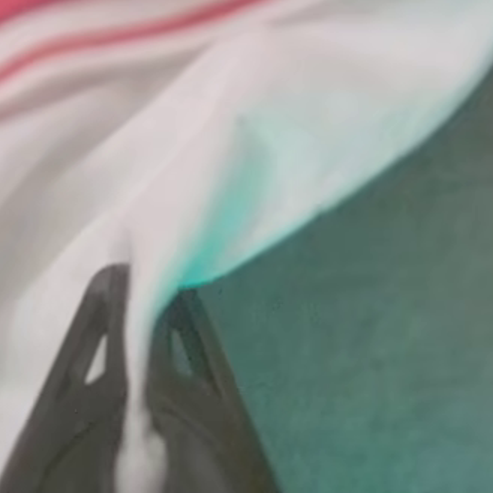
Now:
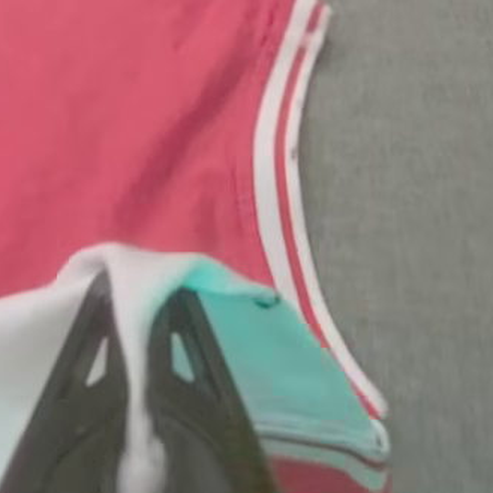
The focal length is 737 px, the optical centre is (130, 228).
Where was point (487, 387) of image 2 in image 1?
out of view
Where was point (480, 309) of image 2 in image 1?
out of view
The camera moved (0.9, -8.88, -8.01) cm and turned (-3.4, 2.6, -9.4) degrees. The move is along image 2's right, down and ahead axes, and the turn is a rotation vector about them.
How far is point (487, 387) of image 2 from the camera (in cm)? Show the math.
Match in image 1: out of view, so can't triangulate
Estimated depth ≈ 21.8 cm
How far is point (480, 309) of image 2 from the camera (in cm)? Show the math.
Match in image 1: out of view, so can't triangulate
Estimated depth ≈ 22.9 cm
